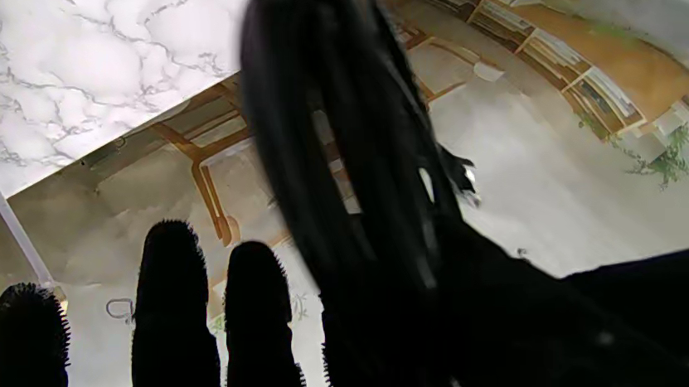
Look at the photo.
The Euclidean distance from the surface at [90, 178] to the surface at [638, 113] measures 95.4 centimeters.
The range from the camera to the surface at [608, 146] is 85.3 centimeters.
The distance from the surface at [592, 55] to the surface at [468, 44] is 23.0 centimeters.
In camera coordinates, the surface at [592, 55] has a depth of 93.7 centimeters.
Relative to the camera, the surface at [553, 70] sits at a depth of 90.3 centimeters.
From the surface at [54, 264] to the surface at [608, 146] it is 92.3 centimeters.
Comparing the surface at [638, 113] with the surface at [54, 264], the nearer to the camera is the surface at [54, 264].
